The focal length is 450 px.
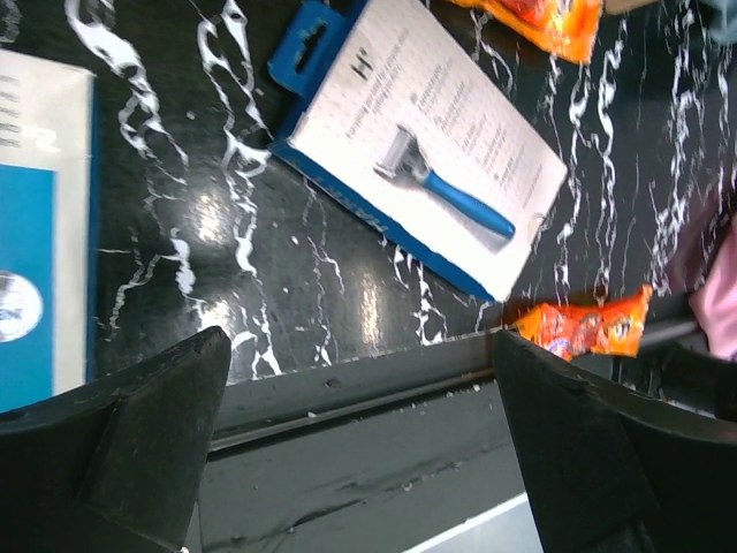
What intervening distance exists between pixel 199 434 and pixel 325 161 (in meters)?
0.15

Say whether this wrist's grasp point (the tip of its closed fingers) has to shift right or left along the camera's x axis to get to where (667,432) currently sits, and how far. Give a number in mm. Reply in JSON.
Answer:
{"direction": "right", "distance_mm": 46}

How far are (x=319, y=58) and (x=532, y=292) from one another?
25.5 cm

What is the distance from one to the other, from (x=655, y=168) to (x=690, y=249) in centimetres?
12.9

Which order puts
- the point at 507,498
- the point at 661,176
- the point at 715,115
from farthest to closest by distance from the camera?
the point at 715,115 > the point at 661,176 > the point at 507,498

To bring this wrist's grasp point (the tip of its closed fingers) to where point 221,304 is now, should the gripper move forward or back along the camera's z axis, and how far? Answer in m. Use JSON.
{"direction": "forward", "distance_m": 0.100}

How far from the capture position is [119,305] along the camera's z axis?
22.3cm

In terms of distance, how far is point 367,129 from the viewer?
0.788 ft

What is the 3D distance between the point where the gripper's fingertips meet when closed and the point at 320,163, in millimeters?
116

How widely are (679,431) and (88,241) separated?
0.669 ft

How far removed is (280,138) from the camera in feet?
0.78

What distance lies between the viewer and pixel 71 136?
0.17 meters

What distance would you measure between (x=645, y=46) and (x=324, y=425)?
0.44 m

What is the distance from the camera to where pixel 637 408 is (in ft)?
0.27

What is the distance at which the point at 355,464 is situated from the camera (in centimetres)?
31.1

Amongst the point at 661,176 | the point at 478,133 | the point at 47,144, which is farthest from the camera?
the point at 661,176

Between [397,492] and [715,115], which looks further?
[715,115]

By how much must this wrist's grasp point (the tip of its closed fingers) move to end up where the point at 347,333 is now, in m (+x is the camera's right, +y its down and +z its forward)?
(-0.013, 0.015, 0.145)

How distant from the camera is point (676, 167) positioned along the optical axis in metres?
0.47

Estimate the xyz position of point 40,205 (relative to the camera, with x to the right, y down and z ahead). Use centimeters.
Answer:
(-12.8, -2.9, 17.3)

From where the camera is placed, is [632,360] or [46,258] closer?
[46,258]

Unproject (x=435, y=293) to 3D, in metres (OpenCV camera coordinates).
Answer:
(0.048, 0.009, 0.328)

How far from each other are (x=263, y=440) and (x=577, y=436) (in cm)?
22.7

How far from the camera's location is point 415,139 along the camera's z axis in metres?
0.26

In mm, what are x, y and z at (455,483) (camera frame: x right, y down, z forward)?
(69, 164, 363)

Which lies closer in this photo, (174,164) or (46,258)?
(46,258)

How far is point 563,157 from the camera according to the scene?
1.242 feet
